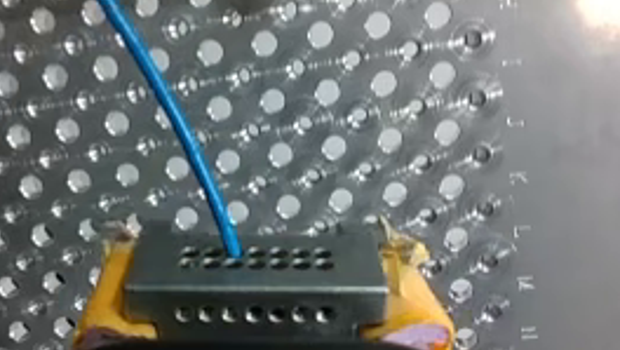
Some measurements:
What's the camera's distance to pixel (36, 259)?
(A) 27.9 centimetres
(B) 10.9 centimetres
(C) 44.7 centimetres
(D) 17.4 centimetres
A
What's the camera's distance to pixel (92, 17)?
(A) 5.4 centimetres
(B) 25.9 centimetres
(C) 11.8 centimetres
B
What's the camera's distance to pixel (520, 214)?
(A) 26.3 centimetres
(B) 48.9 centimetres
A
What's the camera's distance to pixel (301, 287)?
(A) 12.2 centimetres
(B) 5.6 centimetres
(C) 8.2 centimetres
A
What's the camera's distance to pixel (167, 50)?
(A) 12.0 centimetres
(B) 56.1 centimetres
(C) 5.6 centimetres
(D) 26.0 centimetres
D
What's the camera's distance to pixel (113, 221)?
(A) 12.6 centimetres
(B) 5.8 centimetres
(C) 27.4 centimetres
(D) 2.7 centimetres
C
